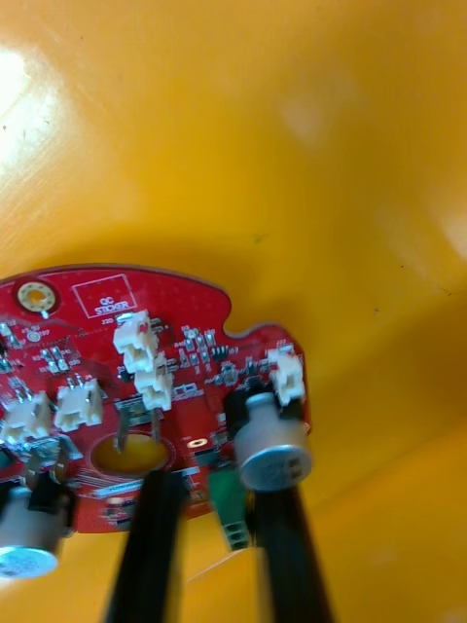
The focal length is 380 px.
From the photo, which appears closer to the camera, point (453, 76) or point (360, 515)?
point (453, 76)

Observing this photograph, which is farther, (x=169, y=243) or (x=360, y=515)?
(x=360, y=515)

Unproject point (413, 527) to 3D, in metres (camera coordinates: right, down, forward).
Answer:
(0.051, 0.060, 0.102)

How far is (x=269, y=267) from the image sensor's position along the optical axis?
0.277ft

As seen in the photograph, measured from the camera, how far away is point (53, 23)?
0.063m

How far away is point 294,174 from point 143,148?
0.030 meters

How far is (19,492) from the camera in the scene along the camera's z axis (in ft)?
0.294

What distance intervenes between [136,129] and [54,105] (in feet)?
0.048

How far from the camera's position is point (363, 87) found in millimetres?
71

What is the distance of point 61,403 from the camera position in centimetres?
7.7

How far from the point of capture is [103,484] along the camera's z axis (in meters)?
0.098

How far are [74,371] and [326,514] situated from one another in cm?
9.1

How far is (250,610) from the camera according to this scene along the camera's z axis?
114 millimetres

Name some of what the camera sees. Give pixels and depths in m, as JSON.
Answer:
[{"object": "board", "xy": [185, 311], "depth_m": 0.072}]

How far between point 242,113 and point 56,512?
3.82 inches

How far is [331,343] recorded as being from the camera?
0.311 ft

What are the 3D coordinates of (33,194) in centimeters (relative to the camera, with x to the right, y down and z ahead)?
(-3.7, -2.1, 7.4)
